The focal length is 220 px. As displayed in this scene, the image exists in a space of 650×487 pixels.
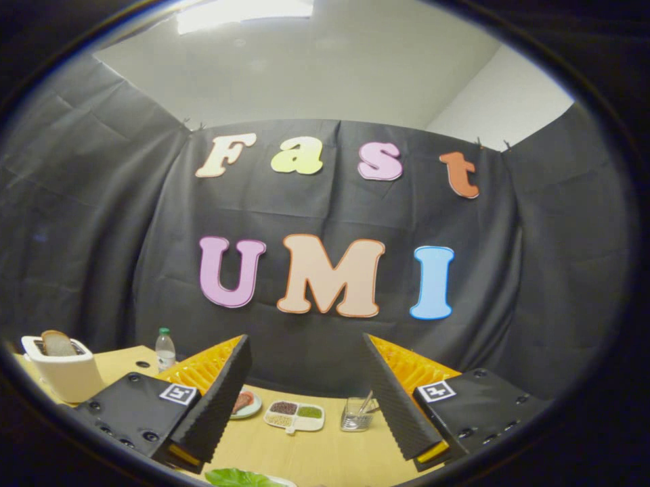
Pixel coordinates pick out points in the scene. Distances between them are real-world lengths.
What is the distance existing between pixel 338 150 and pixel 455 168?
0.589 metres

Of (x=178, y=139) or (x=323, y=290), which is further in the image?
(x=178, y=139)

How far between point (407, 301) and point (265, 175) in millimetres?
846

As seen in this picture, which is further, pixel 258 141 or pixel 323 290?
pixel 258 141

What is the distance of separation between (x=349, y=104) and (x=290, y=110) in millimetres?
682

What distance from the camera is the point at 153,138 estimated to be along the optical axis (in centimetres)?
90.1

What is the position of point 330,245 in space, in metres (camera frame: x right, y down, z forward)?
(0.019, 0.007, 0.806)

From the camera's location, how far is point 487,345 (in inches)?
24.05

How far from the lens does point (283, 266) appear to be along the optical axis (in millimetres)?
793

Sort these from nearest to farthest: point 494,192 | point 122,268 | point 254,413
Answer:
1. point 254,413
2. point 122,268
3. point 494,192

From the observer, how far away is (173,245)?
2.771 ft

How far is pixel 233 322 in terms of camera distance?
2.409 feet

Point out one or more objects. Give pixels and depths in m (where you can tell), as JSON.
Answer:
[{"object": "clear glass", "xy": [358, 414]}, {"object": "leafy greens", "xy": [237, 478]}, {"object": "small plastic bottle", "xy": [165, 349], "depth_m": 0.453}, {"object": "small plate", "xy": [246, 404], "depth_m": 0.439}, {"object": "white divided dish", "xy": [295, 415], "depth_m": 0.423}, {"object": "white toaster", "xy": [65, 368]}]

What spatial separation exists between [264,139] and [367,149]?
549 millimetres

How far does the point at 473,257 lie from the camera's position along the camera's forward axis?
751mm

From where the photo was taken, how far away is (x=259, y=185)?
36.53 inches

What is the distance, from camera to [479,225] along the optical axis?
2.611ft

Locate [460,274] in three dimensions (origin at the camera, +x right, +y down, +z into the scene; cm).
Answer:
(52.1, 13.2, 73.3)
